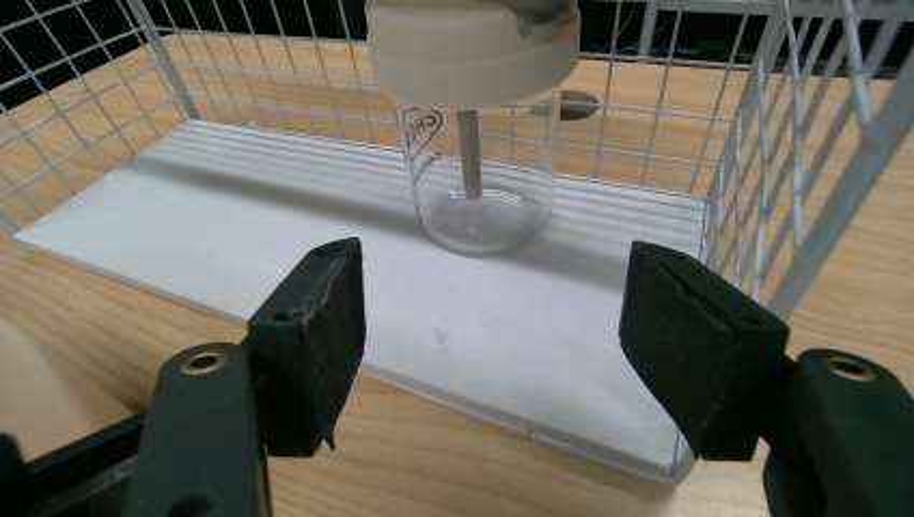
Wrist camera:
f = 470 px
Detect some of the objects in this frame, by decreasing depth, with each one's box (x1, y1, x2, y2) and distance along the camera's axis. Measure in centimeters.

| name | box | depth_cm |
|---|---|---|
| white wire basket | [0, 0, 914, 480] | 34.5 |
| white board | [17, 121, 705, 483] | 28.3 |
| clear soap dispenser | [366, 0, 580, 256] | 16.2 |

